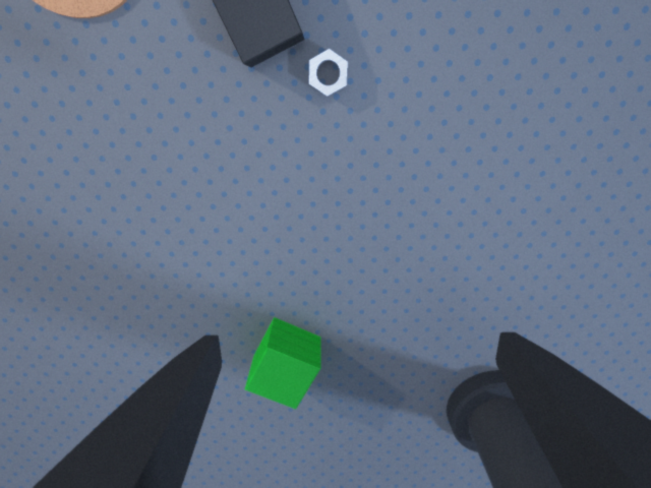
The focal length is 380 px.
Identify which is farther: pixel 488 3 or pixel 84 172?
pixel 84 172

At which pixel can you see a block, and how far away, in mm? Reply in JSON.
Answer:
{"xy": [285, 364], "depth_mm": 307}

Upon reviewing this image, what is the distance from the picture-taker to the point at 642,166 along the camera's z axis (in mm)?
300

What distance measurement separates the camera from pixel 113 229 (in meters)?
0.316

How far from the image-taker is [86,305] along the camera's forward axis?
0.341m

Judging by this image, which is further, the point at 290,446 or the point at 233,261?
the point at 290,446

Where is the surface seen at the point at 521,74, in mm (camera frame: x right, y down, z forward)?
(142, -123, 276)

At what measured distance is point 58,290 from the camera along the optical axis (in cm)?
33.6

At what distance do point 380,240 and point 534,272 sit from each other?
0.456 ft

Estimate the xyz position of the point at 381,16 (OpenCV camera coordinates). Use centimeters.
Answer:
(3.9, -15.7, 26.3)

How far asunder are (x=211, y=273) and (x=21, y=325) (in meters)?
0.186

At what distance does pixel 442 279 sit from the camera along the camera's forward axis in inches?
13.14

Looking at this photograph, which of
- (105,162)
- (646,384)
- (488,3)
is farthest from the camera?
(646,384)

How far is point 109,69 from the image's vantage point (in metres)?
0.273

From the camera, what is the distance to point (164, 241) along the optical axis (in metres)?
0.320

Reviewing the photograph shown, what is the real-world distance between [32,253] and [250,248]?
186 millimetres

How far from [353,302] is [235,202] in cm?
13.4

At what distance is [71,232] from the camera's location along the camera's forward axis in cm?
31.7

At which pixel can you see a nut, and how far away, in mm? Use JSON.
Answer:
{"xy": [338, 62], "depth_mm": 260}
